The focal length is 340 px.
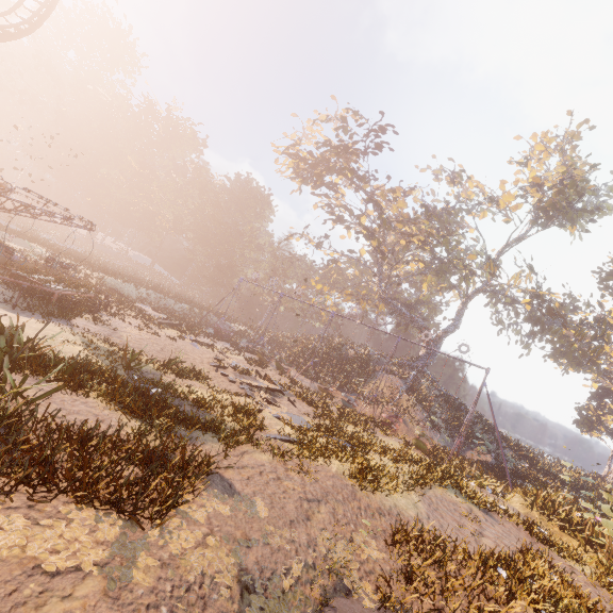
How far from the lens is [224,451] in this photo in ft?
25.0

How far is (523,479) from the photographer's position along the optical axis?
24724 millimetres

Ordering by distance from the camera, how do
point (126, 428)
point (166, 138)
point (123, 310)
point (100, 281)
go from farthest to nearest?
point (166, 138), point (100, 281), point (123, 310), point (126, 428)

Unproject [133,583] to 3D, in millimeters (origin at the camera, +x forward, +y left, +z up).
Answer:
(3835, 1961, -3147)

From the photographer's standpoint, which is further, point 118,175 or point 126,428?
point 118,175

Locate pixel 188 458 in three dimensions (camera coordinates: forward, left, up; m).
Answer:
(6.48, 2.24, -2.90)

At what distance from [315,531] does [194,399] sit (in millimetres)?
5800

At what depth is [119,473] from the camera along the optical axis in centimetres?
564

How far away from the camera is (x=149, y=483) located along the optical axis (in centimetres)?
521

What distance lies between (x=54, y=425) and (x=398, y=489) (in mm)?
8371

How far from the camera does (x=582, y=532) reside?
45.0ft

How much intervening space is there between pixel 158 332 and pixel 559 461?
55101 mm

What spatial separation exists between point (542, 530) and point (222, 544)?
38.9 feet

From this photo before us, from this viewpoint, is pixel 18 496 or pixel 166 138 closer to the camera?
pixel 18 496

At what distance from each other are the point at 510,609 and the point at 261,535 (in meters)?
4.98

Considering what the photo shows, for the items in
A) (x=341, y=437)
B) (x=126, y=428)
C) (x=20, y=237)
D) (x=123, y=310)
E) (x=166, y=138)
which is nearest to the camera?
(x=126, y=428)

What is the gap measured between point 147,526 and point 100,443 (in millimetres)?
1650

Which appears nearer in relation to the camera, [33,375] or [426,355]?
[33,375]

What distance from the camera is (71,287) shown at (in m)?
16.0

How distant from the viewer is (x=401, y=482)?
10.5 m

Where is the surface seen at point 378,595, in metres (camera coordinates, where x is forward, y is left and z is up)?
(6.09, -1.31, -5.27)

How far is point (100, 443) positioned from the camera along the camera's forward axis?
5.58 meters

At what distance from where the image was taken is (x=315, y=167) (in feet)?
128
